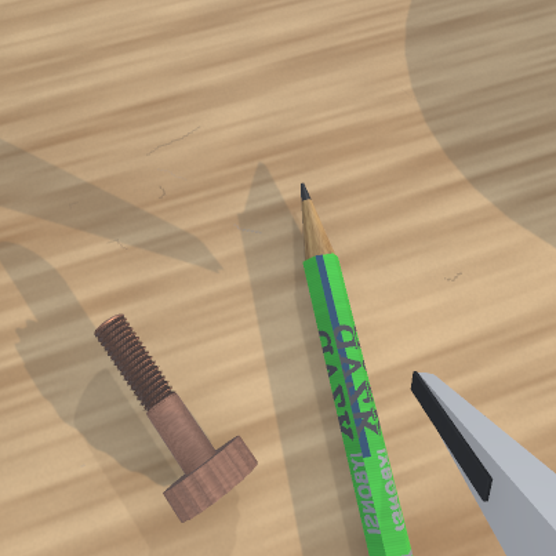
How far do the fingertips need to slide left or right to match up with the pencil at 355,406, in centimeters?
Just about 3.4 cm right.
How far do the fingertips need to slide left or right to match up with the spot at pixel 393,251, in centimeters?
Just about 5.1 cm right.
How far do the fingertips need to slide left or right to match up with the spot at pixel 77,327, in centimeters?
Just about 2.8 cm left.
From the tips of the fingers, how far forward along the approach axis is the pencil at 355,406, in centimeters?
0.6 cm forward.
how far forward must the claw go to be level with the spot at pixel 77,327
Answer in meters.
0.023 m in the pointing direction.
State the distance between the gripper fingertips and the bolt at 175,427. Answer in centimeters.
Roughly 1.0 cm.
